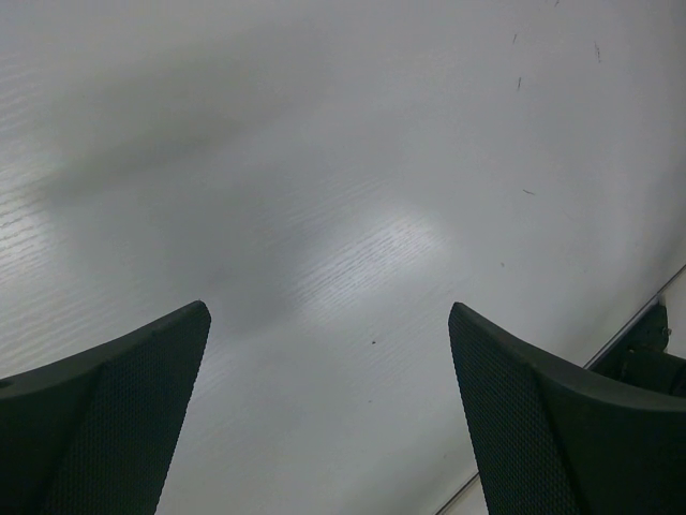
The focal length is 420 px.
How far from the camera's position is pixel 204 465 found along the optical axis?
0.28 m

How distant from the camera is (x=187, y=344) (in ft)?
0.42

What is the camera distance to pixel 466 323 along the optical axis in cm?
12.6

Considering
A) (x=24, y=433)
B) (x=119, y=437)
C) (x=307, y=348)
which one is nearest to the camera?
(x=24, y=433)

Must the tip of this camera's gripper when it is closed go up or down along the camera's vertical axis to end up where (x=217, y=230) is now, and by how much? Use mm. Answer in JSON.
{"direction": "up", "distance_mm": 35}

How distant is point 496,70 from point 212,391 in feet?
1.07

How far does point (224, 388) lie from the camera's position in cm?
27.3

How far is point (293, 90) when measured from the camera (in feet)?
0.85

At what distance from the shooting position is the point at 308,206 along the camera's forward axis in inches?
10.98

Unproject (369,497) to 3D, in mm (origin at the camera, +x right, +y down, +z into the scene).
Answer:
(22, 201, 356)

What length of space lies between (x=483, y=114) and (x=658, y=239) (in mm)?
362

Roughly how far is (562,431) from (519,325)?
1.232ft

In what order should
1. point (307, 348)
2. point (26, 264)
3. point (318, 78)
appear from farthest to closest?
point (307, 348), point (318, 78), point (26, 264)

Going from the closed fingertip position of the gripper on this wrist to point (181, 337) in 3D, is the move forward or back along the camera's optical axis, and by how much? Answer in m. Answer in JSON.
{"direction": "back", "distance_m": 0.024}

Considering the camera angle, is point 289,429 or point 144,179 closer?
point 144,179

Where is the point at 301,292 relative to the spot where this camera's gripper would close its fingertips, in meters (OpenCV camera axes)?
(-0.022, 0.004, 0.139)

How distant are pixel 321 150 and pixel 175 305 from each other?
13.3 centimetres

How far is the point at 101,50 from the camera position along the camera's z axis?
20.7 centimetres

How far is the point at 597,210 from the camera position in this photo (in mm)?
453

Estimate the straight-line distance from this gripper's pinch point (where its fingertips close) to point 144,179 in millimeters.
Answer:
142

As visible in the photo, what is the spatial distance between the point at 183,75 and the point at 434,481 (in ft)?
1.29

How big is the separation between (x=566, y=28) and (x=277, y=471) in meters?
0.45

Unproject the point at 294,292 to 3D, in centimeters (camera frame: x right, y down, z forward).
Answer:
(-3.3, 2.1, 28.5)

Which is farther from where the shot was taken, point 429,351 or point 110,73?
point 429,351

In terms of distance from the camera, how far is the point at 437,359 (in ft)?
1.21

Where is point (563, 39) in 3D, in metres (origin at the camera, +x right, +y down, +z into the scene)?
(0.200, -0.201, 0.378)

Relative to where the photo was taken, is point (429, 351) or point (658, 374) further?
point (658, 374)
